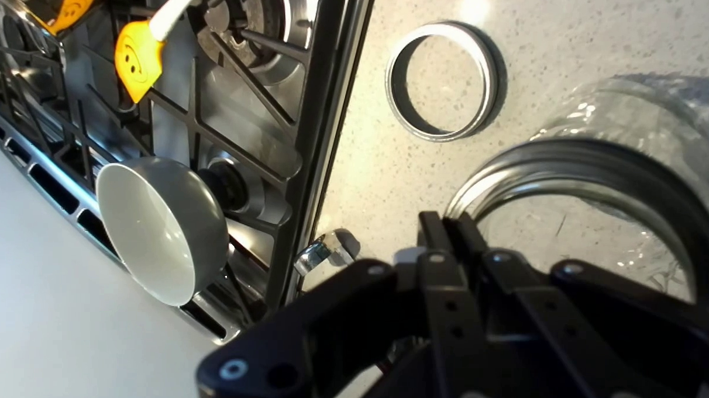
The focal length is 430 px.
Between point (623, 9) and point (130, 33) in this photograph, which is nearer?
point (623, 9)

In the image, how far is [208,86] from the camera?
542 mm

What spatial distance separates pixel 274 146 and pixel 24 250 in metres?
0.463

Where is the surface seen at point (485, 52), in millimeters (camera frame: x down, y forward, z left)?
(-101, 292, -90)

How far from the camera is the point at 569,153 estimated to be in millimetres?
152

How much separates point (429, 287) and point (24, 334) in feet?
2.218

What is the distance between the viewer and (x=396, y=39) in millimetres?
337

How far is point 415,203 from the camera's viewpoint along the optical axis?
392 millimetres

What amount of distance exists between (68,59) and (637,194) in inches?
29.92

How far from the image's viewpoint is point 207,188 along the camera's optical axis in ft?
1.597

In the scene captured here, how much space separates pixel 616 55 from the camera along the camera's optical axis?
258 mm

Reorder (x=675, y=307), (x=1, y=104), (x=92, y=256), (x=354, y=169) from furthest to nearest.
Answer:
1. (x=1, y=104)
2. (x=92, y=256)
3. (x=354, y=169)
4. (x=675, y=307)

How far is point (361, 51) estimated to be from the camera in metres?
0.359

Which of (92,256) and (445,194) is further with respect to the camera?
(92,256)

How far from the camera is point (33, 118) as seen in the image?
74.8 centimetres

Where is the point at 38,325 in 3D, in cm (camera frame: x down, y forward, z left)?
(17.2, 59.2, 42.8)

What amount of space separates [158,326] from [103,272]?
0.438 feet

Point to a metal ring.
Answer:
[618, 154]
